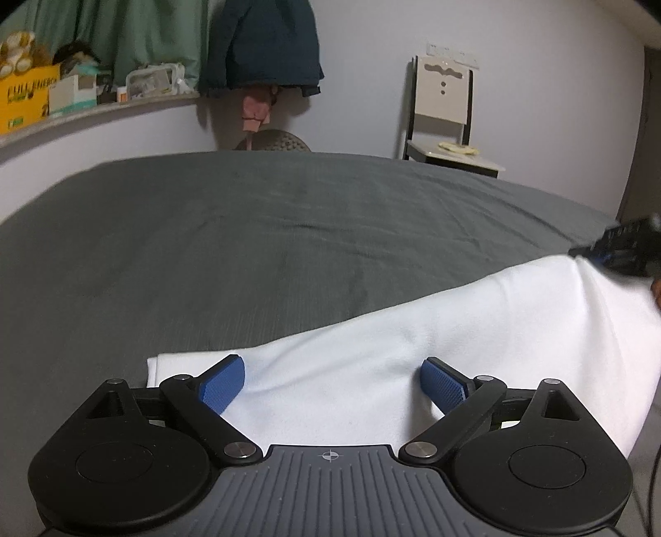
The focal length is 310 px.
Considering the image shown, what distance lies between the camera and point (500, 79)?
130.3cm

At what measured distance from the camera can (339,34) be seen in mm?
1230

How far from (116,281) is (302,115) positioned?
62.84 inches

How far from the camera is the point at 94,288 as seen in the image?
7.53 inches

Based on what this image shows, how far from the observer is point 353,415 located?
0.13 meters

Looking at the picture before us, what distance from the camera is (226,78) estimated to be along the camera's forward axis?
1045mm

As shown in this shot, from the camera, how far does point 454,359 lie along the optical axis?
0.15 m

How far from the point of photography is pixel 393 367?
5.51 inches

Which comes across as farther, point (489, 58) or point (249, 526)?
point (489, 58)

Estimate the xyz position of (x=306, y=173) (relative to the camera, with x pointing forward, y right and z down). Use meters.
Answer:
(0.445, -0.034, -0.174)

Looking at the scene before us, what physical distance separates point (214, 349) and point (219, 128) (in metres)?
1.55

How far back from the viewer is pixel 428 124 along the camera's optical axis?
4.889 feet

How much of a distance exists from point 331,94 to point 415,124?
19.47 inches

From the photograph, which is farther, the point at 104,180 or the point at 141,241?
the point at 104,180

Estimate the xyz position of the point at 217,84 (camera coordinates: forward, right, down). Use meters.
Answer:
(1.031, -0.472, -0.859)

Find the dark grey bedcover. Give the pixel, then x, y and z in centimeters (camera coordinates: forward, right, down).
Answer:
(247,239), at (26.2, -7.2, -4.2)

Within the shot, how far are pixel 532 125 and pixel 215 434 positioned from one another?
2179mm

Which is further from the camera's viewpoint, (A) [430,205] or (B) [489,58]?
(B) [489,58]
